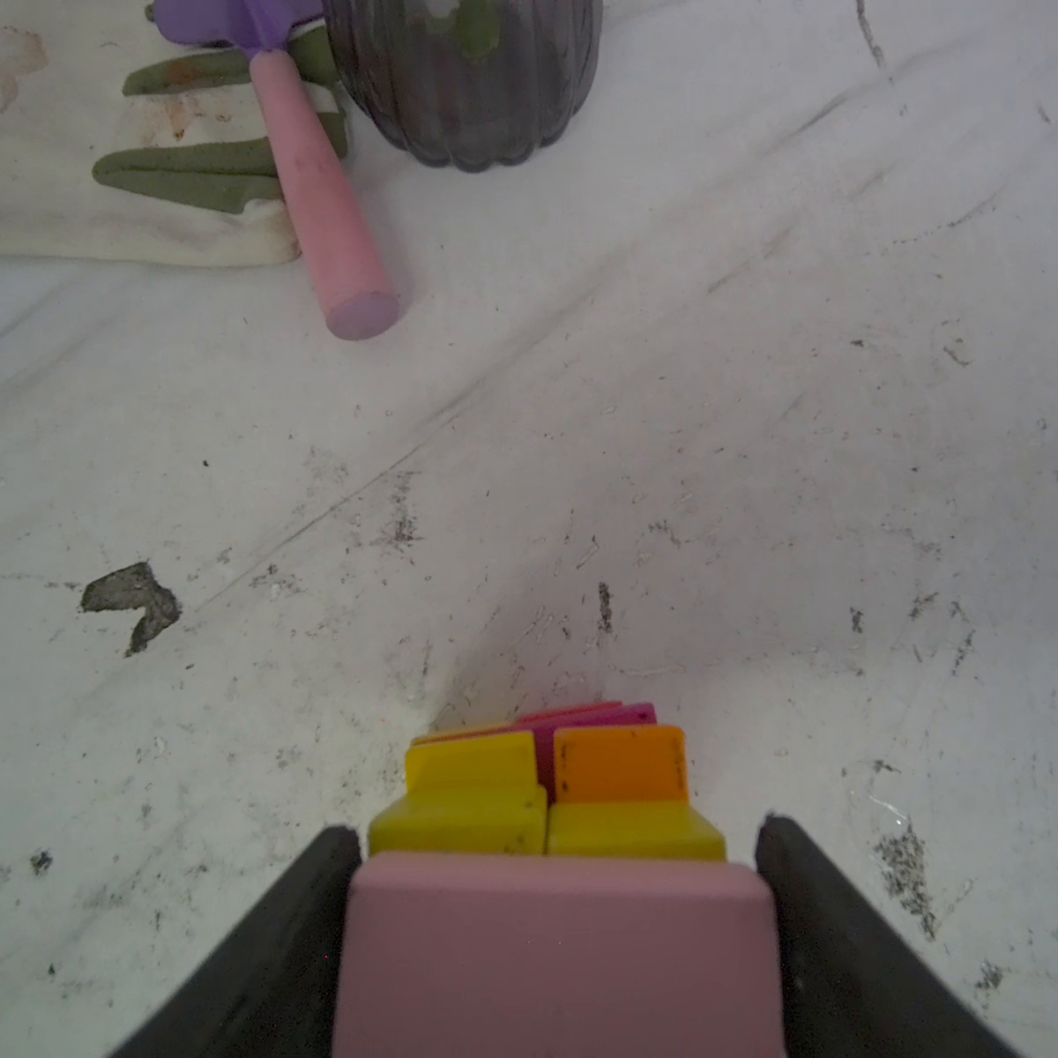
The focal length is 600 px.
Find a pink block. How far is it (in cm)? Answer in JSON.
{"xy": [502, 957], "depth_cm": 8.2}
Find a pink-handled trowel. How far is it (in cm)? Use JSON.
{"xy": [338, 248], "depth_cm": 20.1}
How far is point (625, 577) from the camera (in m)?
0.200
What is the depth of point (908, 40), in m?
0.261
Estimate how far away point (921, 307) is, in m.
0.229
